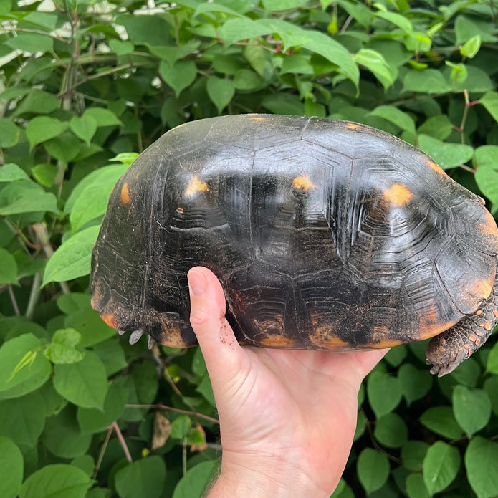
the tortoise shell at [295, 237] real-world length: 235 millimeters
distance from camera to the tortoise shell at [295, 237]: 347 millimeters
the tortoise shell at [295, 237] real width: 137 millimeters
